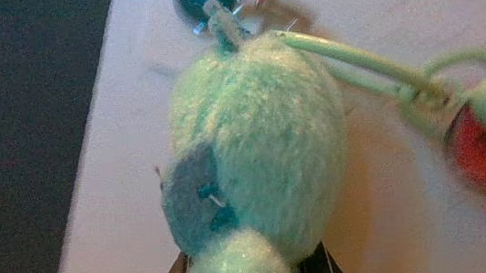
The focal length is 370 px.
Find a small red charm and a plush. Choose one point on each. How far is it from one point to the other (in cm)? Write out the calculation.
Small red charm: pixel (474, 141), depth ≈ 7.9 cm
Plush: pixel (255, 187), depth ≈ 6.9 cm
Gap in the image plane ≈ 4.9 cm
Depth gap = 7.9 - 6.9 = 1.0 cm
Distance = √(gap in the image plane² + depth gap²) = √(4.9² + 1.0²) = 5.0 cm
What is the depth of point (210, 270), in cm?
6.8
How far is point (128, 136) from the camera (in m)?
0.12
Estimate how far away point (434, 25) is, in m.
0.08
